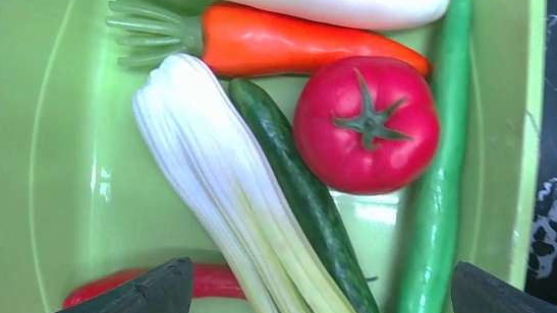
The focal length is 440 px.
Which direction, right or left as seen in the image, should the red pepper at (216, 285) be nudged to get it farther from the tomato at (366, 125)? Answer: Left.
Someone sees this photo reflected in a mirror. Which half, left or right, should they look at to find the tomato at (366, 125)? Answer: Left.
